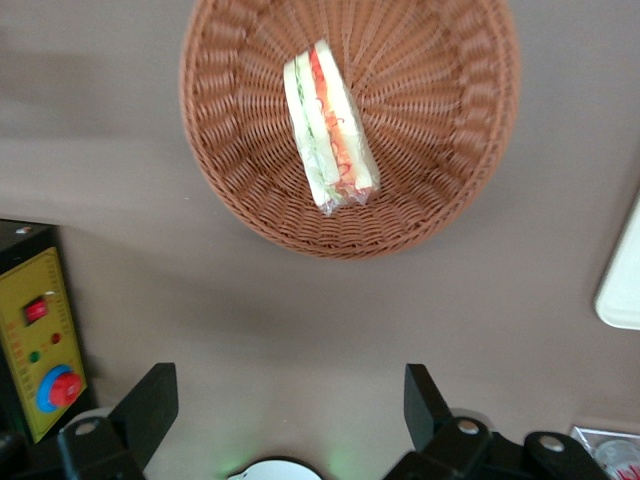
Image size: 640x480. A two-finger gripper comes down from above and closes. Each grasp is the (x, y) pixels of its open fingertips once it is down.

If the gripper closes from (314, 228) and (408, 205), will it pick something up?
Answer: No

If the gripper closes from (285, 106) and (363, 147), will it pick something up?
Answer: No

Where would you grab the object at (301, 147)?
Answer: [[285, 144], [365, 108]]

